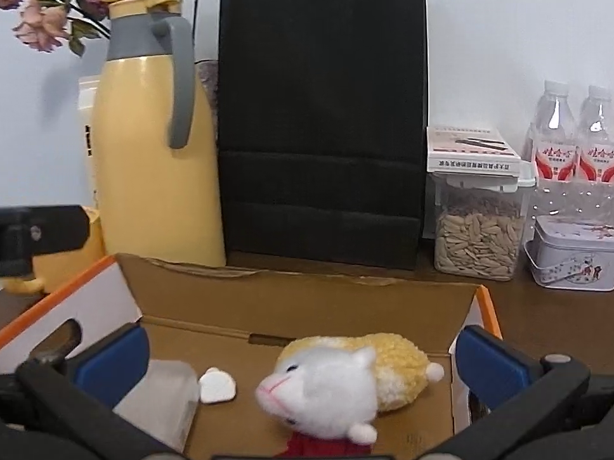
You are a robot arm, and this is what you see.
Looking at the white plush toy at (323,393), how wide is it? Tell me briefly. It's about 62 mm across.
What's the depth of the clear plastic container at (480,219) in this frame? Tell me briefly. 492 mm or so.
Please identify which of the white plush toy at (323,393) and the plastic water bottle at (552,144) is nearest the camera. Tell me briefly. The white plush toy, it seems.
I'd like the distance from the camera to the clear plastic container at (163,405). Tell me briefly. Approximately 273 mm.
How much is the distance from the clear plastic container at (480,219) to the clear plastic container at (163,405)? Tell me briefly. Roughly 376 mm in a straight line.
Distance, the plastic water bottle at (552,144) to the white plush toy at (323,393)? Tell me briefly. Close to 453 mm.
